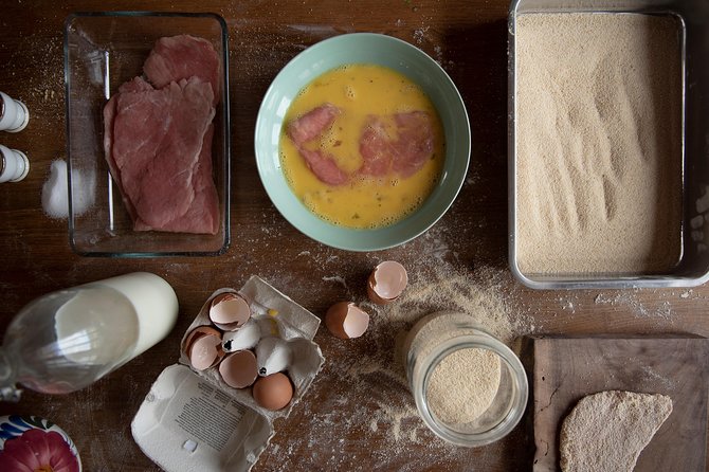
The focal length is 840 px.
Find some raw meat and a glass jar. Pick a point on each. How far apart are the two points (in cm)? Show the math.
Raw meat: at (167, 139), depth ≈ 83.8 cm
Glass jar: at (464, 380), depth ≈ 82.2 cm
Gap in the image plane ≈ 37.7 cm
Depth gap = 83.8 − 82.2 = 1.6 cm
Straight-line distance = √(gap in the image plane² + depth gap²) = √(37.7² + 1.6²) = 37.7 cm
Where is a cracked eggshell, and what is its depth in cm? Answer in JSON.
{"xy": [346, 320], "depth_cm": 84.4}
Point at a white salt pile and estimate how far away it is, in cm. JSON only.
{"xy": [61, 192], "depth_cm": 86.4}
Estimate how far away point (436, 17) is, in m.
0.860
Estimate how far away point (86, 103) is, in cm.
84.4
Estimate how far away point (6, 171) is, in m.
0.838
